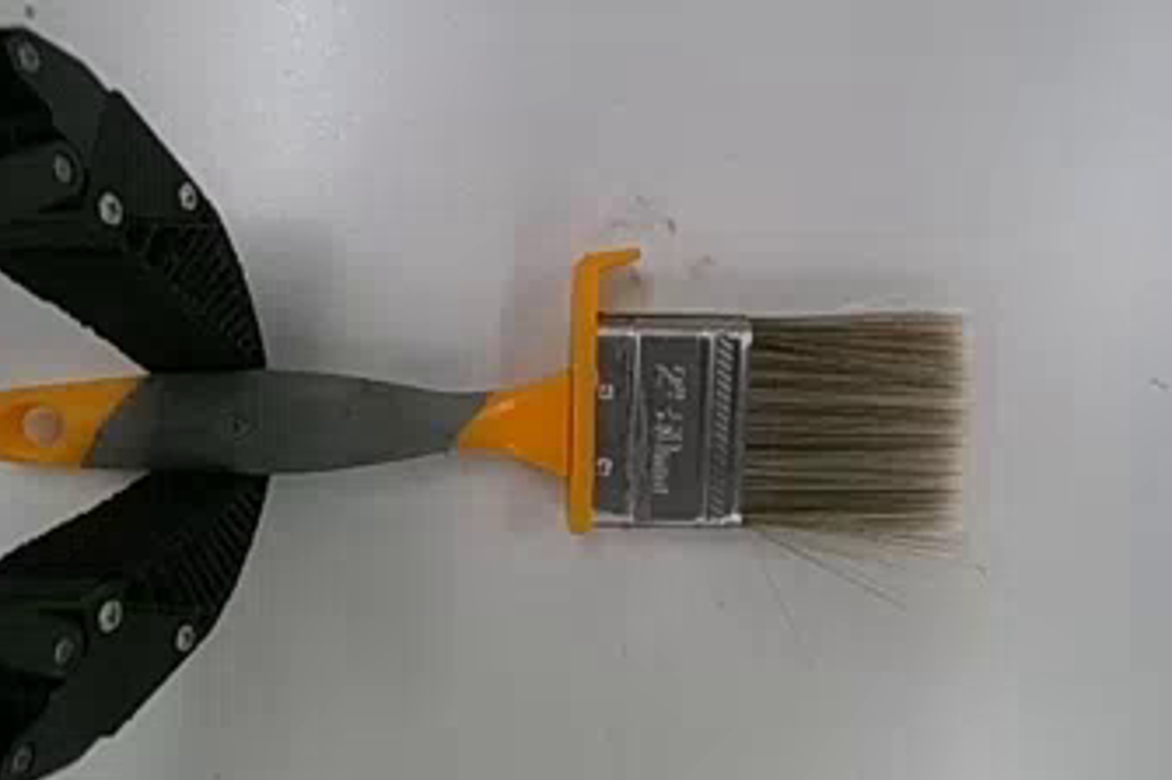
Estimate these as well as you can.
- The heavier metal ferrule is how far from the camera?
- Looks like 17.0 cm.
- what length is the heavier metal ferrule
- 4.7 cm or so.
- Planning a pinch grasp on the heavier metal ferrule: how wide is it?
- Approximately 3.2 cm.
